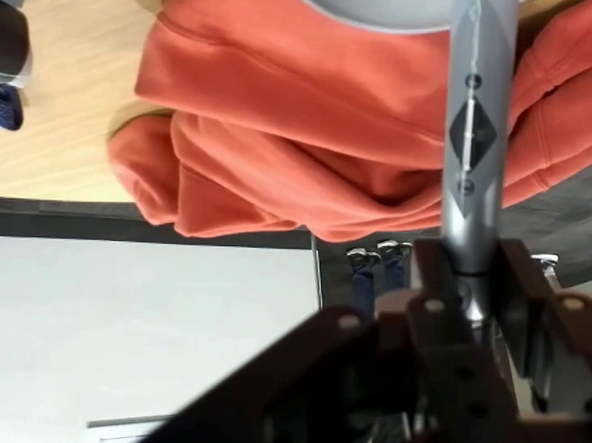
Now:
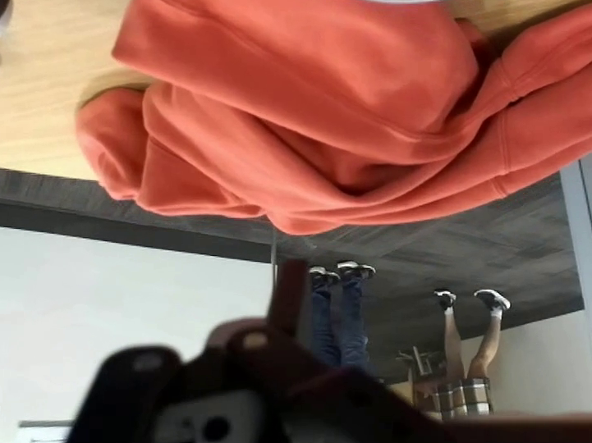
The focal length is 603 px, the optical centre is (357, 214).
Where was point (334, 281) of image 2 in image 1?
[376, 261]
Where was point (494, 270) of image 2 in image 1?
[535, 236]
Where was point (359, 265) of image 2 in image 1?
[399, 243]
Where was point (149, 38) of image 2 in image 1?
[170, 73]
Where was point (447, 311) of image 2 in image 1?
hidden
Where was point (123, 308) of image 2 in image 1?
[172, 306]
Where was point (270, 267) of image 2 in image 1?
[312, 253]
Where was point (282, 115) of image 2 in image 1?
[310, 134]
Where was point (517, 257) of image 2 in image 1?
[559, 221]
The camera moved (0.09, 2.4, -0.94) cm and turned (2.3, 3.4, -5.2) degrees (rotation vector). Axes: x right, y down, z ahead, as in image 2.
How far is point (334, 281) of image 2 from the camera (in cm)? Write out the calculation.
Match in image 1: (376, 261)
Lens distortion: small
With the camera's turn undone = (376, 261) rotated by (-2.3, -3.4, 5.2) degrees = (335, 285)
Disparity in y = 285 − 281 = 4 px, too small to triangulate
Depth by eye ≈ 389.8 cm
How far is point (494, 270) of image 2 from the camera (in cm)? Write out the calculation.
Match in image 1: (535, 236)
Lens distortion: small
With the camera's turn undone = (535, 236) rotated by (-2.3, -3.4, 5.2) degrees = (493, 274)
Disparity in y = 274 − 270 = 4 px, too small to triangulate
Depth by eye ≈ 377.3 cm
